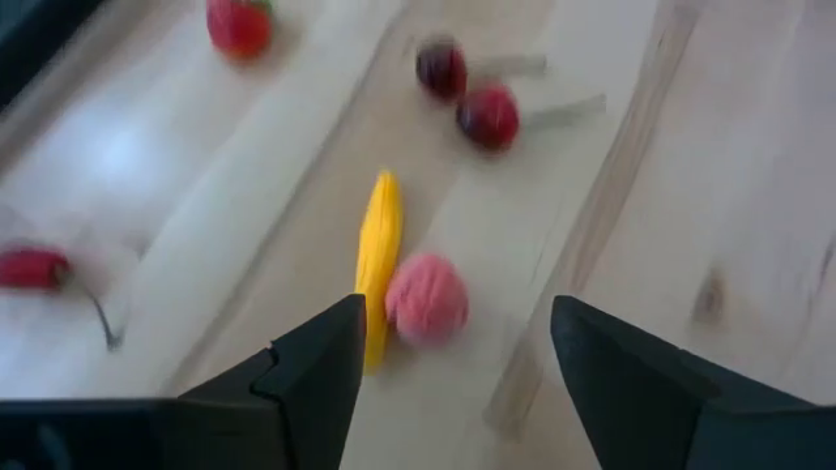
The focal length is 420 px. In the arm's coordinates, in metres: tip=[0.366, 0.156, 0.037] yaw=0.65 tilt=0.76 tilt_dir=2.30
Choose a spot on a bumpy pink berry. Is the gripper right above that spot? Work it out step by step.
Bumpy pink berry: pixel (427, 299)
Spot straight below the gripper: (460, 329)
Error right in the image ≈ -0.010 m
Error up in the image ≈ 0.007 m
Image right, in the arm's axes = (cos(yaw), sin(yaw)) = (cos(0.65), sin(0.65)) = (0.796, 0.605)
Image up, in the arm's axes = (-sin(yaw), cos(yaw)) = (-0.605, 0.796)
Move = error right × image right + error up × image up = -0.010 × (0.796, 0.605) + 0.007 × (-0.605, 0.796) = (-0.012, 0.000) m
Target = tip + move = (0.366, 0.156) + (-0.012, 0.000) = (0.354, 0.156) m
Length of the move = √((-0.012)² + 0.000²) = 0.012 m
Lined up (within 0.02 m)? 0.012 < 0.02, so yes
